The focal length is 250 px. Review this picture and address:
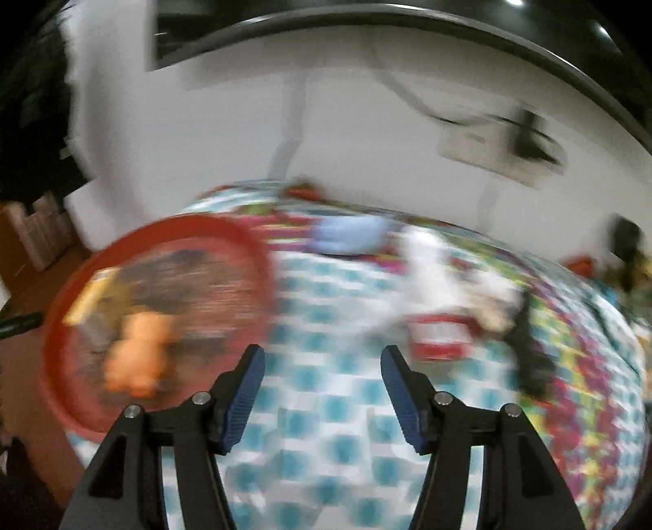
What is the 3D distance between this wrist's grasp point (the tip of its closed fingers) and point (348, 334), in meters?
0.112

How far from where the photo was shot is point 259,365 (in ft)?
0.343

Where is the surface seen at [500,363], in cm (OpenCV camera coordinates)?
(18.8, 8.7, 20.3)

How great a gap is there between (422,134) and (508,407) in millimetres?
375

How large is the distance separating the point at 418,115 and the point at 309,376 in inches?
14.65

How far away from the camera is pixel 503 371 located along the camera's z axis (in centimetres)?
19.6

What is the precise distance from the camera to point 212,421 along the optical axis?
63 millimetres

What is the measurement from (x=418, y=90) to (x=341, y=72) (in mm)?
118

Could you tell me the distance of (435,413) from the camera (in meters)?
0.068

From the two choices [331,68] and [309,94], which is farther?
[309,94]

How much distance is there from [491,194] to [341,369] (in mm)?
362

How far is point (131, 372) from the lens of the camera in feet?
0.515

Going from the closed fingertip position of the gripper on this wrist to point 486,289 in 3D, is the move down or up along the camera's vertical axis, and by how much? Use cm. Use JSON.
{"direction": "up", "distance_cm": 2.7}

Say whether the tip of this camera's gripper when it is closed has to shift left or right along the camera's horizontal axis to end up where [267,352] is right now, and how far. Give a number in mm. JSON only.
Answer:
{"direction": "left", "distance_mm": 50}

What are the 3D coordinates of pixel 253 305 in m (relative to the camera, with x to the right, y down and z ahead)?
(-0.072, 0.026, 0.258)

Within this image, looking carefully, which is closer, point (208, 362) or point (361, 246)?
point (208, 362)

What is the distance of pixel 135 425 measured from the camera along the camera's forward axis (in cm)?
5.2

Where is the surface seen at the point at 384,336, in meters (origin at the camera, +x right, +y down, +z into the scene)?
(0.061, 0.054, 0.235)

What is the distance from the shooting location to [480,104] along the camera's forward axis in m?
0.240

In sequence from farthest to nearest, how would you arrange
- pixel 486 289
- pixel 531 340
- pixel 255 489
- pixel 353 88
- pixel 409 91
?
pixel 353 88
pixel 409 91
pixel 486 289
pixel 531 340
pixel 255 489

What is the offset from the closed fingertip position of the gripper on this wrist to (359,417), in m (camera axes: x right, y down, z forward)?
(0.029, 0.072, 0.048)

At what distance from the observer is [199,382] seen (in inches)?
7.51

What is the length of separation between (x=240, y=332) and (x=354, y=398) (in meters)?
0.124

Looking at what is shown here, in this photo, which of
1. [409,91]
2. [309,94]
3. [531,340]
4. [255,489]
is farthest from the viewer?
[309,94]

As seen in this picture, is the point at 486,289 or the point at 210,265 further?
the point at 210,265

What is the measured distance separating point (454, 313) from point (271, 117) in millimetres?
409

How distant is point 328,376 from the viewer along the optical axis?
0.204m
